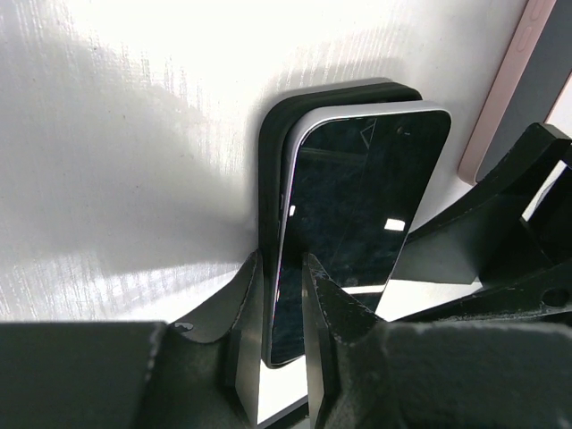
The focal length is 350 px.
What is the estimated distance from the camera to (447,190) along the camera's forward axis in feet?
0.74

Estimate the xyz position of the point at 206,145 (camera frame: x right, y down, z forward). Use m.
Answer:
(-0.025, -0.023, 0.108)

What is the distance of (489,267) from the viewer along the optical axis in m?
0.21

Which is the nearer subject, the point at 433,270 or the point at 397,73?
the point at 397,73

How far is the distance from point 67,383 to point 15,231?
7.9 centimetres

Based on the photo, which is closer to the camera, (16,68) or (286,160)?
(16,68)

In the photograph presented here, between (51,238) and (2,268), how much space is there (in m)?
0.01

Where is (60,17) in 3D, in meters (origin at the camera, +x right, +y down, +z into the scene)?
(-0.047, -0.042, 0.072)

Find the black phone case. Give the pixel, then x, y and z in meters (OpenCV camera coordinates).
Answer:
[272, 153], at (-0.005, -0.023, 0.120)

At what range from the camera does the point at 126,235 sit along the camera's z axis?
0.11 m

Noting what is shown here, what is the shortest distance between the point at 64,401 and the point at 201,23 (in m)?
0.09

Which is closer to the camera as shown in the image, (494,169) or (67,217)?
(67,217)

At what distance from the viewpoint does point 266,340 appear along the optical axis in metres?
0.18

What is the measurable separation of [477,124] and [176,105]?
0.18 m

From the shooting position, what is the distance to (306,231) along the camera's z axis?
141 millimetres

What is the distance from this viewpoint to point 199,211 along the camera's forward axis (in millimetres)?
120

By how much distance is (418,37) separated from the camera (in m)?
0.14

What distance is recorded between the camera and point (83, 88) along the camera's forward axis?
0.267 feet
